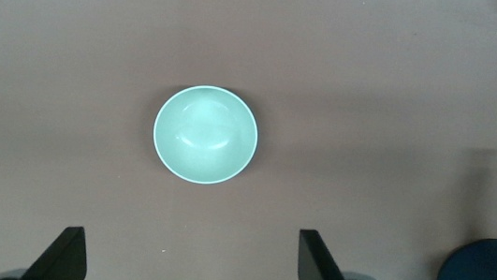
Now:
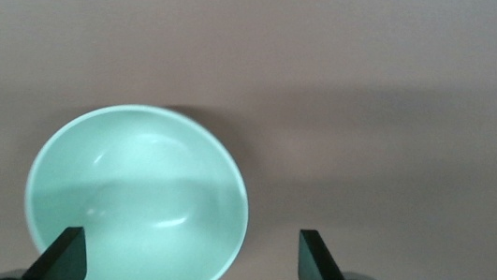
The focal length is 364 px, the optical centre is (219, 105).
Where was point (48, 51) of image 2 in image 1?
[160, 55]
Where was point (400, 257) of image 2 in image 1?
[333, 176]
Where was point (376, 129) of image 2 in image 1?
[324, 106]
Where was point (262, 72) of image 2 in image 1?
[268, 73]
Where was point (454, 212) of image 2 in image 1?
[362, 153]
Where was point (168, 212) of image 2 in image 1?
[214, 142]
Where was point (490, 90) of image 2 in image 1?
[383, 90]
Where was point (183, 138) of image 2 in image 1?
[227, 104]
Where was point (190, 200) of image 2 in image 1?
[226, 137]
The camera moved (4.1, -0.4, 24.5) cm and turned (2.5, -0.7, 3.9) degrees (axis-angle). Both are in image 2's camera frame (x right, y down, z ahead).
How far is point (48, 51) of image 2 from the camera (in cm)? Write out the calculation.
Match in image 1: (160, 55)
Lens distortion: small
Without the rotation = (160, 55) rotated by (-2.5, 0.7, -3.9) degrees = (162, 75)
Parallax in x = 162 - 48 = 114 px
Pixels from centre = 162 - 219 = -57 px
Depth = (focal length · move right - pixels from centre · move ahead) / parallax = (364 · 4.1 - (-57) · 24.5) / 114 = (1492.4 - (-1396.5)) / 114 = 2888.9 / 114 = 25.3 cm
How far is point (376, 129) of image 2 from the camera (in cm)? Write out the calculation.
Match in image 1: (324, 106)
Lens distortion: small
Without the rotation = (324, 106) rotated by (-2.5, 0.7, -3.9) degrees = (329, 115)
Parallax in x = 329 - 376 = -47 px
Pixels from centre = 329 - 219 = 110 px
Depth = (focal length · move right - pixels from centre · move ahead) / parallax = (364 · 4.1 - 110 · 24.5) / (-47) = (1492.4 - 2695) / (-47) = -1202.6 / (-47) = 25.6 cm
